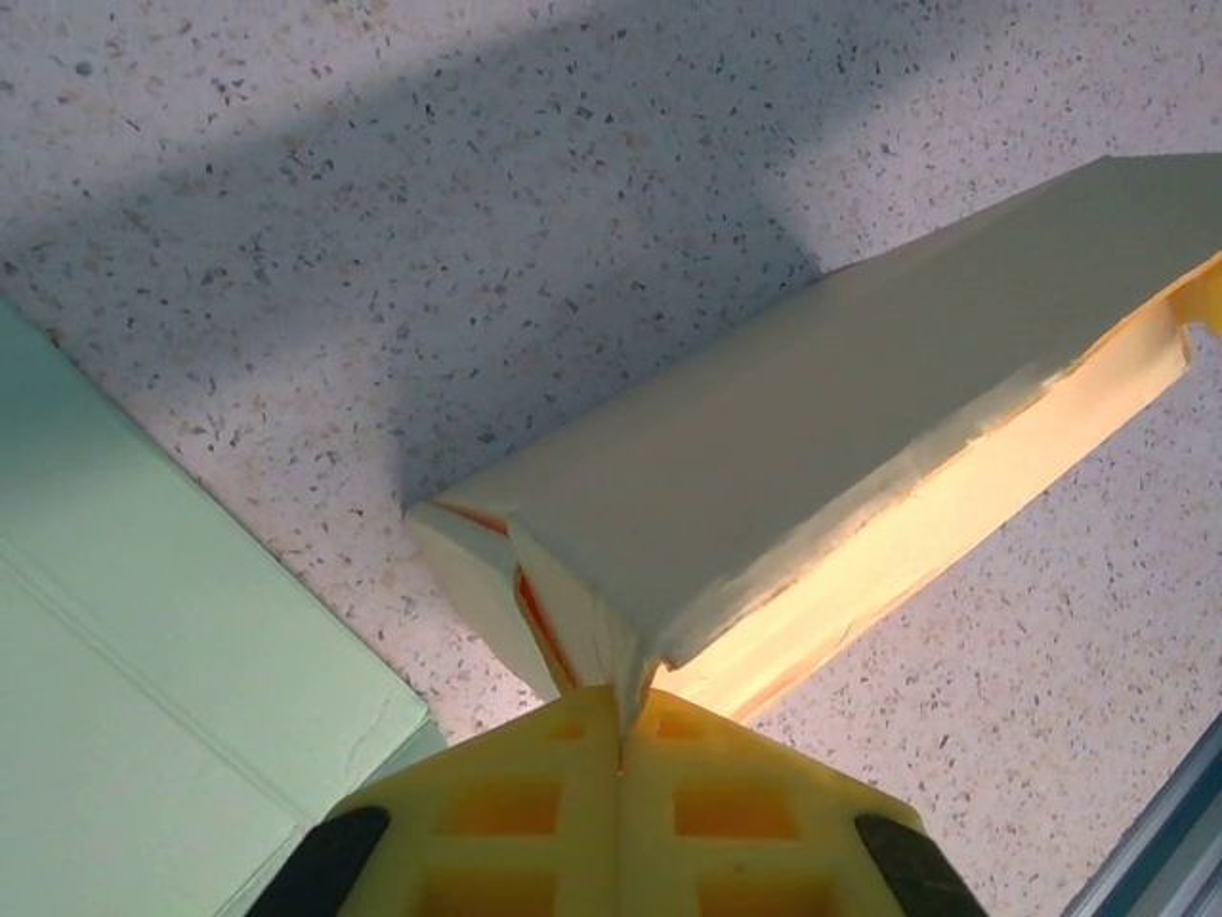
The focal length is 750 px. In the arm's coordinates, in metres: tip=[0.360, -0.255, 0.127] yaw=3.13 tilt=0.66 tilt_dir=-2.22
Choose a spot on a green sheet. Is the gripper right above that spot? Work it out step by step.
Green sheet: pixel (193, 707)
Spot straight below the gripper: (521, 657)
Error right in the picture: about -0.060 m
Error up in the picture: about -0.023 m
Picture right, in the arm's axes = (cos(yaw), sin(yaw)) = (cos(3.13), sin(3.13)) = (-1.000, 0.012)
Picture up, in the arm's axes = (-sin(yaw), cos(yaw)) = (-0.012, -1.000)
Move = error right * picture right + error up * picture up = -0.060 * (-1.000, 0.012) + (-0.023) * (-0.012, -1.000) = (0.060, 0.022) m
Target = tip + move = (0.360, -0.255) + (0.060, 0.022) = (0.420, -0.233) m
Distance to move = sqrt(0.060^2 + 0.022^2) = 0.064 m
Lined up (within 0.02 m)? 0.064 >= 0.02, so no
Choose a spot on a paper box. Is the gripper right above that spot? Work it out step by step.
Paper box: pixel (718, 526)
Spot straight below the gripper: (521, 657)
Error right in the picture: about 0.009 m
Error up in the picture: about 0.025 m
Picture right, in the arm's axes = (cos(yaw), sin(yaw)) = (cos(3.13), sin(3.13)) = (-1.000, 0.012)
Picture up, in the arm's axes = (-sin(yaw), cos(yaw)) = (-0.012, -1.000)
Move = error right * picture right + error up * picture up = 0.009 * (-1.000, 0.012) + 0.025 * (-0.012, -1.000) = (-0.009, -0.025) m
Target = tip + move = (0.360, -0.255) + (-0.009, -0.025) = (0.351, -0.280) m
Distance to move = sqrt((-0.009)^2 + (-0.025)^2) = 0.027 m
Lined up (within 0.02 m)? 0.027 >= 0.02, so no
